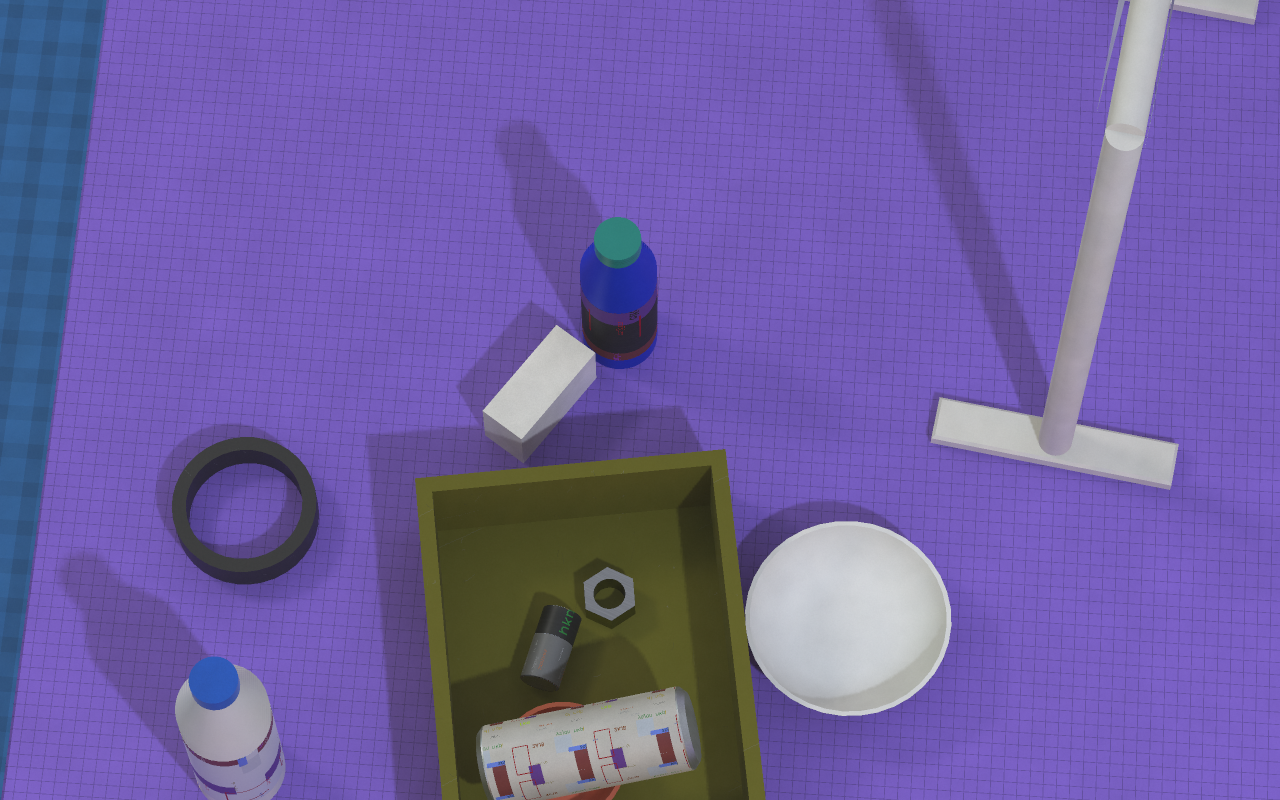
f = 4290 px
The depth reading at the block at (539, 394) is 2.81 m.
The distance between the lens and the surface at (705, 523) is 2.81 m.
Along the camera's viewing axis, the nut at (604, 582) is 2.79 m out.
